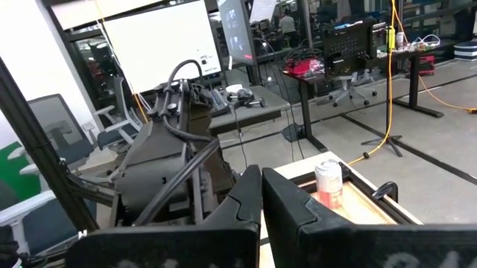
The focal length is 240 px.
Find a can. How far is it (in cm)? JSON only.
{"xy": [329, 174], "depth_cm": 60.7}
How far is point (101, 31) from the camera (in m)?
2.92
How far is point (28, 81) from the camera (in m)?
2.72
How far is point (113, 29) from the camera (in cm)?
282.7
